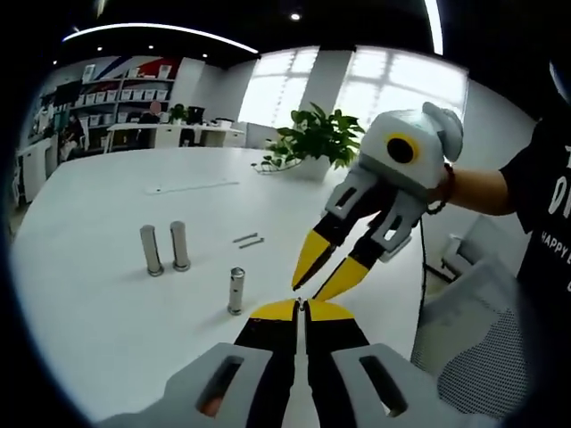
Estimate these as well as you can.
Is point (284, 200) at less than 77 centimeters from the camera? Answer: yes
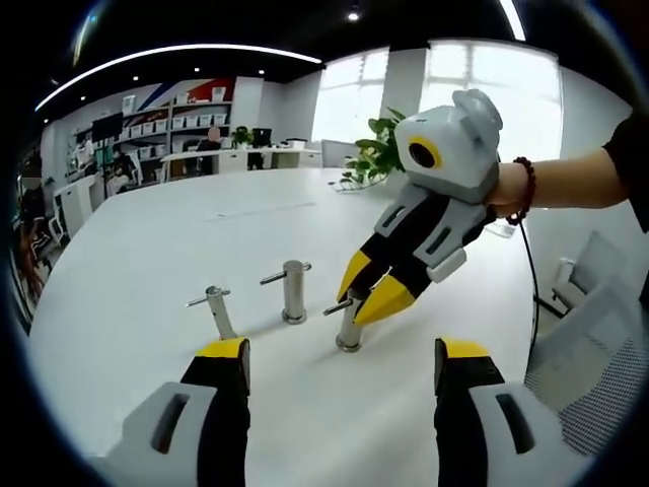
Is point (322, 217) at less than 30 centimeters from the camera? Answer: no
